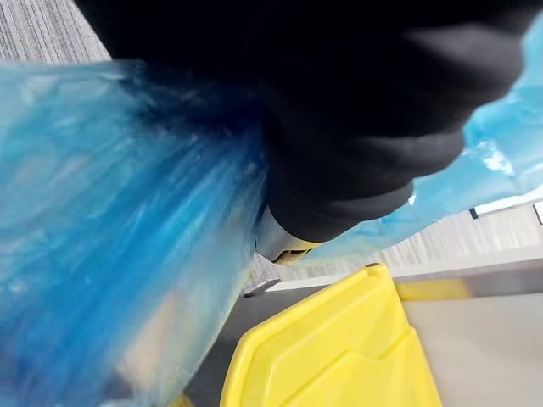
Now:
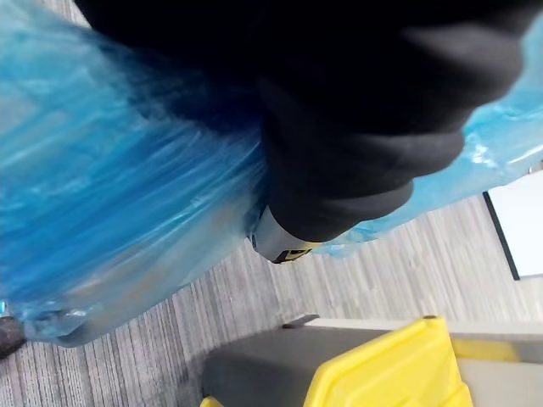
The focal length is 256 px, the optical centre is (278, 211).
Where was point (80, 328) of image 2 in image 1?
moved
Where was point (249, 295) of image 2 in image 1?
hidden
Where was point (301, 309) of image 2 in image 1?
[263, 277]
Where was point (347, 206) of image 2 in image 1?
on the gripper
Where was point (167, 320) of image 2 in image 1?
hidden
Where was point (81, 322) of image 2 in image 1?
moved
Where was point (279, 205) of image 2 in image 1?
on the gripper
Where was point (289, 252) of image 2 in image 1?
on the gripper
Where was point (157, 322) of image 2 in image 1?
hidden
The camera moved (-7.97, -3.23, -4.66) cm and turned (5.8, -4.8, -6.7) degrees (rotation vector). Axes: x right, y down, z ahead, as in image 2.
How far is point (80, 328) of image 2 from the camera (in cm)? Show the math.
In image 1: it moved, so can't triangulate
Estimated depth ≈ 8.2 cm
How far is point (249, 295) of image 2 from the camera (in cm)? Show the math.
In image 1: hidden, so can't triangulate
Estimated depth ≈ 68.9 cm
